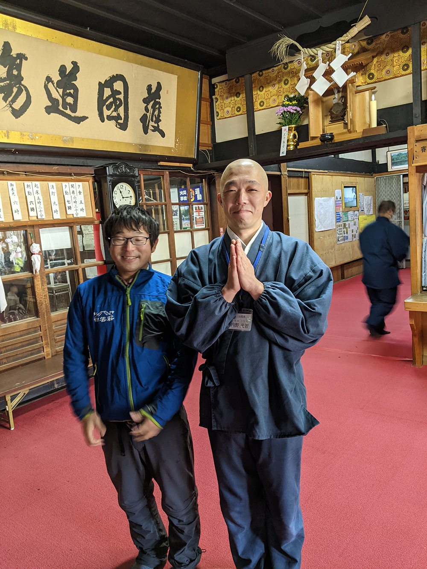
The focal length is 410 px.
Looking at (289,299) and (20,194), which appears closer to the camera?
(289,299)

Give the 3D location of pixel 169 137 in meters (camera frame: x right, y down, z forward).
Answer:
(-0.49, -1.64, 4.59)

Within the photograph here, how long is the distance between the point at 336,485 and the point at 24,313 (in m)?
2.99

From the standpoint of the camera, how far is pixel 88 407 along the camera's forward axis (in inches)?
59.9

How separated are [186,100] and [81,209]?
173 cm

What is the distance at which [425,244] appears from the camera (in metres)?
3.79

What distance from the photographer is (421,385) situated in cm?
345

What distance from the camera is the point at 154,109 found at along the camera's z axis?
4.32m

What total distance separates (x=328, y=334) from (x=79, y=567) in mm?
3877

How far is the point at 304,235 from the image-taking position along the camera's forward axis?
7.61 metres

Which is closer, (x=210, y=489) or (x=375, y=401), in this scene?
(x=210, y=489)

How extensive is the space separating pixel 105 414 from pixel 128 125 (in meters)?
3.39

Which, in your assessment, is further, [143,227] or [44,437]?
[44,437]

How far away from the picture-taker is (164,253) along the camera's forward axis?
16.4 ft

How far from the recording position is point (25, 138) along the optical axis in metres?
3.39

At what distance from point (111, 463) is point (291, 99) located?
421 cm

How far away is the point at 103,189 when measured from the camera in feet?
13.6

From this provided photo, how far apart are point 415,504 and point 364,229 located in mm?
3158

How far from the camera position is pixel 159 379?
4.94ft

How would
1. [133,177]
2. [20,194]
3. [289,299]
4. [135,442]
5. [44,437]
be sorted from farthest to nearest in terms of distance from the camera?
[133,177], [20,194], [44,437], [135,442], [289,299]

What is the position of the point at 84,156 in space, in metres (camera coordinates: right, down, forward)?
(-1.24, -1.24, 3.98)

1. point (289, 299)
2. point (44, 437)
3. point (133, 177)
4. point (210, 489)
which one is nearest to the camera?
point (289, 299)

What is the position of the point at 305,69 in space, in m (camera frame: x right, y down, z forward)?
(0.97, -2.25, 4.31)
